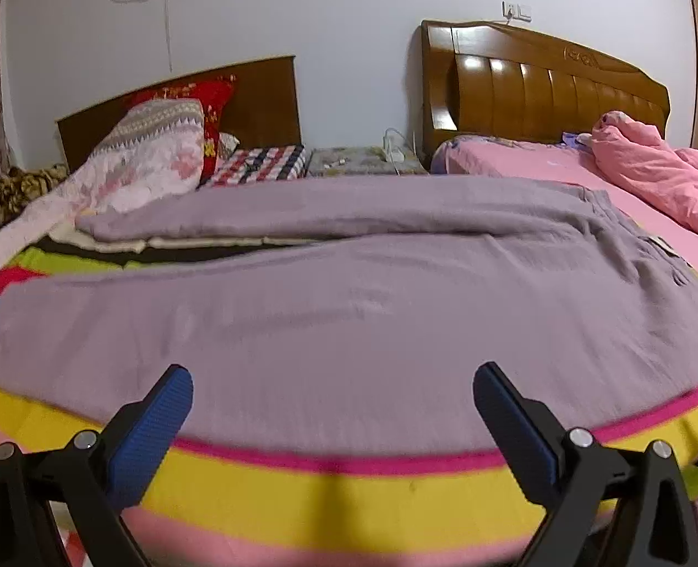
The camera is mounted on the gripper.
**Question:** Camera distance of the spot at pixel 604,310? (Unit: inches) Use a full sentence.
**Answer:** The z-distance from the camera to the spot at pixel 604,310 is 10.0 in.

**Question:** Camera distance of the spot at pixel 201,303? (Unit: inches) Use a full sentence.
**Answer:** The z-distance from the camera to the spot at pixel 201,303 is 11.3 in.

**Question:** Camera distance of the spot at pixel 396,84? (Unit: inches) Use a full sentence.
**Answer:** The z-distance from the camera to the spot at pixel 396,84 is 56.7 in.

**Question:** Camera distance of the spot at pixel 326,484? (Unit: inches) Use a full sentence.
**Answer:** The z-distance from the camera to the spot at pixel 326,484 is 6.3 in.

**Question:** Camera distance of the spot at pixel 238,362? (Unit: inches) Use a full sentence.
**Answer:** The z-distance from the camera to the spot at pixel 238,362 is 9.1 in.

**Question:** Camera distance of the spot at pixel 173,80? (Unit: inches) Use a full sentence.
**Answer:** The z-distance from the camera to the spot at pixel 173,80 is 52.0 in.

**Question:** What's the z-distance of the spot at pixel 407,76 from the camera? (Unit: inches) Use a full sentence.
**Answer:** The spot at pixel 407,76 is at a depth of 55.9 in.

